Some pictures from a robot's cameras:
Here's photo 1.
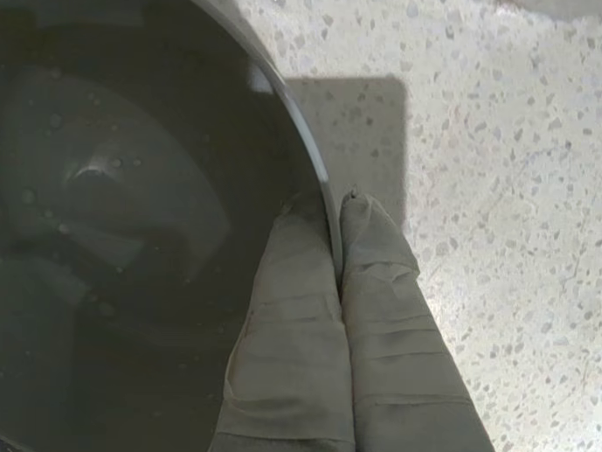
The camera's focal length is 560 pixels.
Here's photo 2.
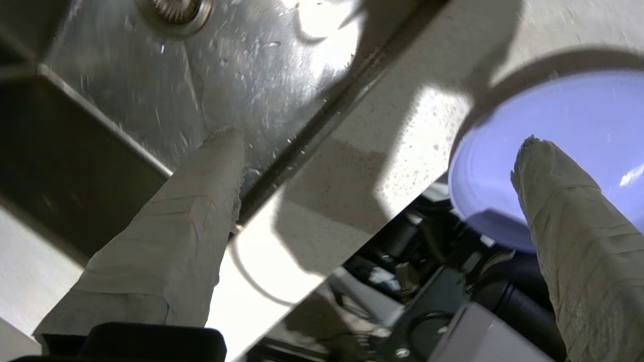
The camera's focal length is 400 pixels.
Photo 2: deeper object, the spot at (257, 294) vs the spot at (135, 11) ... The spot at (135, 11).
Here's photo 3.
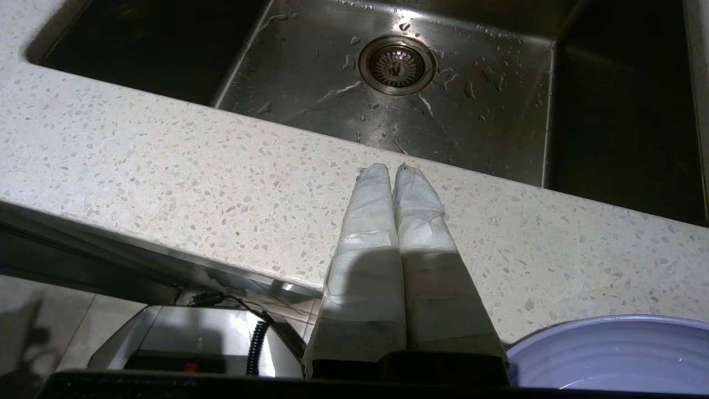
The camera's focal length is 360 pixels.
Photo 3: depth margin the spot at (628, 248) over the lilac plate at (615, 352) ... 4.1 cm.
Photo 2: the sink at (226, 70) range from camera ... 58.9 cm.
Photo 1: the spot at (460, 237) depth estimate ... 20.8 cm.
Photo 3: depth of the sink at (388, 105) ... 53.9 cm.
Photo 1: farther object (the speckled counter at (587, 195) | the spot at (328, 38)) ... The speckled counter at (587, 195).
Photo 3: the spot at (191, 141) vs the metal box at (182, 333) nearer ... The spot at (191, 141).
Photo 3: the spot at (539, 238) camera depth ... 21.5 cm.
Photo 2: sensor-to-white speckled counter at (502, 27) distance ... 29.7 cm.
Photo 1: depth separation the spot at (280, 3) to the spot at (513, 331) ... 4.1 cm.
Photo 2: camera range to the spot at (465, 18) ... 30.1 cm.
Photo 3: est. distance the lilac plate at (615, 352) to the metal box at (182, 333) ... 78.8 cm.
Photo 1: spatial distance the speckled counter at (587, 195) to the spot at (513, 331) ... 5.8 cm.
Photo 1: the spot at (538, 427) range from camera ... 23.2 cm.
